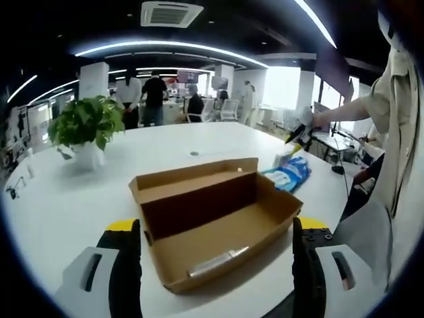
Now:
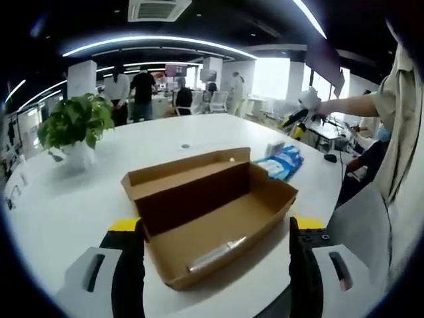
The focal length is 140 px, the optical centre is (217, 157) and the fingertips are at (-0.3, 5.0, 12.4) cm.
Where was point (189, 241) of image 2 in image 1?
[192, 247]
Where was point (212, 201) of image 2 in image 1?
[217, 210]
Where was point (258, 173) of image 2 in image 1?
[265, 184]
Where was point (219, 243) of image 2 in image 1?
[222, 250]
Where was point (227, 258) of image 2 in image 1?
[228, 266]
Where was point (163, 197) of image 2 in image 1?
[169, 202]
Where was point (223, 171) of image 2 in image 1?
[230, 180]
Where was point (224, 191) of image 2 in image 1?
[230, 200]
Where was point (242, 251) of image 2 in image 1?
[243, 260]
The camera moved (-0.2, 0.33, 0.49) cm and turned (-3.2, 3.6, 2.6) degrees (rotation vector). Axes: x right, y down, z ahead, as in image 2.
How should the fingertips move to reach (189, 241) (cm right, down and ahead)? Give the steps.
In image 1: (192, 247)
Lens distortion: too large to triangulate
Estimated depth ≈ 23.5 cm
Right of the camera ≈ -5.5 cm
Down from the camera ≈ 16.4 cm
From the fingertips = (right, down, depth) - fingertips = (-5.5, 16.4, 23.5) - (-0.3, 5.0, 12.4) = (-5.2, 11.4, 11.1) cm
Between the fingers? no
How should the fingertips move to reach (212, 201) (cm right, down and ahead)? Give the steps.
In image 1: (217, 210)
Lens distortion: small
Without the rotation = (217, 210) rotated by (3.2, -3.6, -2.6) degrees = (210, 201)
Shift in x = 210 - 212 = -2 px, too small to triangulate
Estimated depth ≈ 32.3 cm
Right of the camera ≈ -1.1 cm
Down from the camera ≈ 10.5 cm
From the fingertips = (right, down, depth) - fingertips = (-1.1, 10.5, 32.3) - (-0.3, 5.0, 12.4) = (-0.8, 5.5, 19.9) cm
Between the fingers? no
